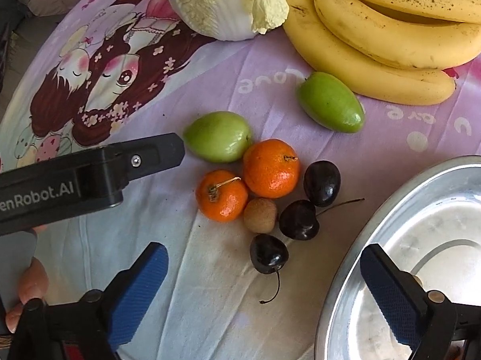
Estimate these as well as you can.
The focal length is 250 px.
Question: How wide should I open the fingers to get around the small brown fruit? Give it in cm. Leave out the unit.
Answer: 2.3

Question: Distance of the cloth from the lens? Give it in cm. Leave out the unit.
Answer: 16.6

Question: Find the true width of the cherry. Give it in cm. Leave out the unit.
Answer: 2.7

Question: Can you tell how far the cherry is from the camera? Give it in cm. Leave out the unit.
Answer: 15.5

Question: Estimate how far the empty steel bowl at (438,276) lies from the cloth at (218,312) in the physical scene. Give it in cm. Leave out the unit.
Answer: 17.7

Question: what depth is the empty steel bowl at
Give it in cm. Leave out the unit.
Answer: 14.6

